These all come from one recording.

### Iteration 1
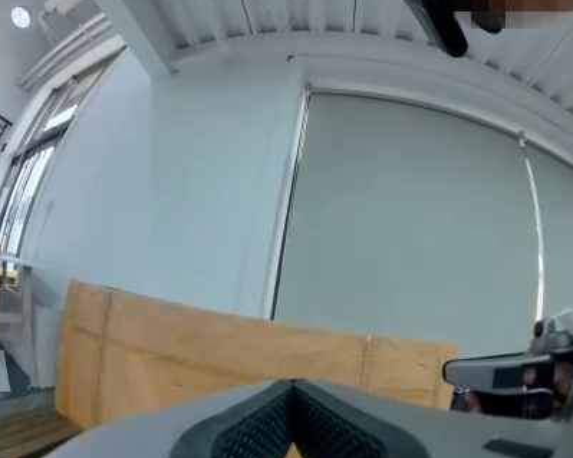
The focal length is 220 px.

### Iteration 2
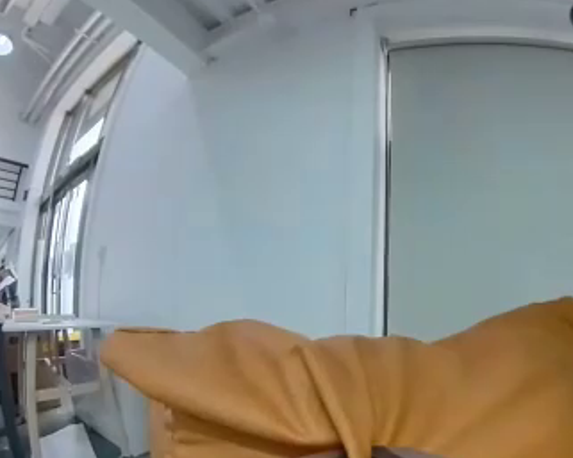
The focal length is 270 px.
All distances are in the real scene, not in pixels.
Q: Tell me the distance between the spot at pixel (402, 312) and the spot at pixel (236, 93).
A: Close to 1.49 m.
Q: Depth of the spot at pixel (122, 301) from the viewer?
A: 1.70 m.
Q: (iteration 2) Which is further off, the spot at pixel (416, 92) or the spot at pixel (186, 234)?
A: The spot at pixel (186, 234) is the farther one.
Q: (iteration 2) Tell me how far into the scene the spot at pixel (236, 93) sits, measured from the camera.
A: Around 1.60 m.
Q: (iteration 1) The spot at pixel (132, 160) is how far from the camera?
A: It's about 1.27 m away.
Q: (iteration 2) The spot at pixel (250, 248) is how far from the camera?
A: 1.22 m or so.
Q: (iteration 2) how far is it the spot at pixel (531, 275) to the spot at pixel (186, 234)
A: Roughly 1.63 m.
